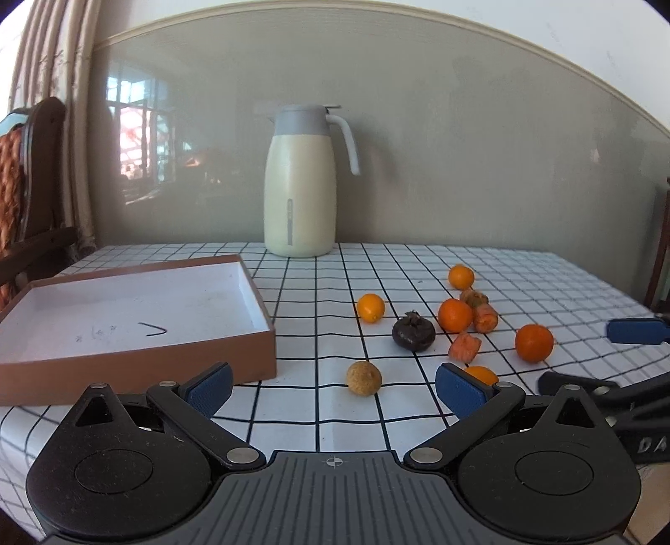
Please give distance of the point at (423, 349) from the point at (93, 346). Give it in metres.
~0.350 m

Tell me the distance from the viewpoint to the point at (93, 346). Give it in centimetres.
~26.2 cm

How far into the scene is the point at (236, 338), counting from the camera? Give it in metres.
~0.228 m

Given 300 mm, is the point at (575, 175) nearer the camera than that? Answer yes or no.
no

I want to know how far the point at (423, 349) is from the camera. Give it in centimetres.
~29.8 cm

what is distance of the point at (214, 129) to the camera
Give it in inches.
~23.1 in

